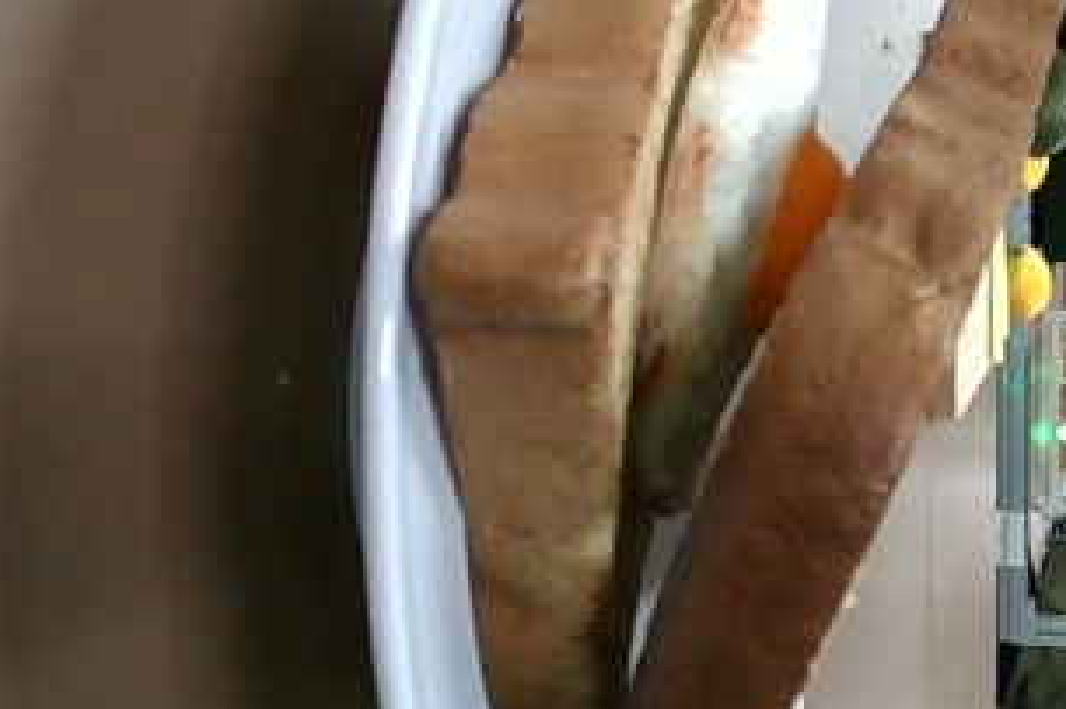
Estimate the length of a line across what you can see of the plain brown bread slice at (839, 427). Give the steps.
Real size ≈ 1.9 cm
Endpoints: (744, 386), (907, 458)
Apparent size = √((907 - 744)² + (458 - 386)²) = 178 px
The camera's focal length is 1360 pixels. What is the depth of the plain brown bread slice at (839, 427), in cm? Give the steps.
Depth = focal length · real size / apparent size = 1360 · 1.9 / 178 = 14.5 cm
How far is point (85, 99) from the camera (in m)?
0.140
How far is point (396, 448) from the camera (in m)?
0.131
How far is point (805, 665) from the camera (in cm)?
15.9
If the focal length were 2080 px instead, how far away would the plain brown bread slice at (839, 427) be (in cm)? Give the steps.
Depth = focal length · real size / apparent size = 2080 · 1.9 / 178 = 22.2 cm
